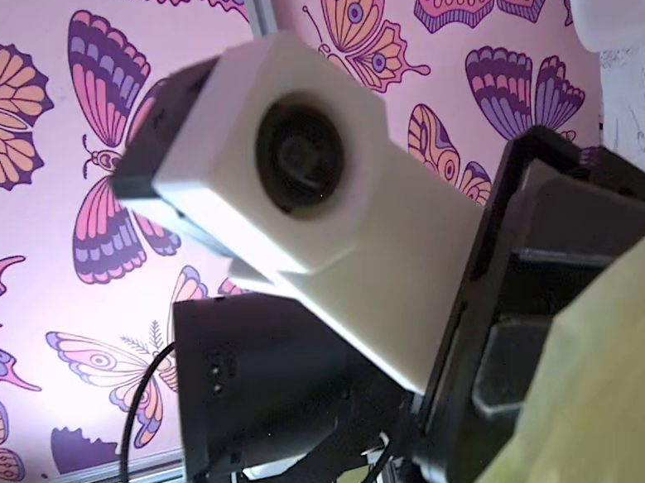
The depth of point column 204, row 378 is 19 centimetres.
Of point column 557, row 86 and point column 546, row 194, the camera is farther from point column 557, row 86.
Point column 12, row 30 appears at a camera distance of 74 centimetres.
The depth of point column 404, row 102 is 74 centimetres.
The camera is separated from point column 203, row 456 by 19 centimetres.
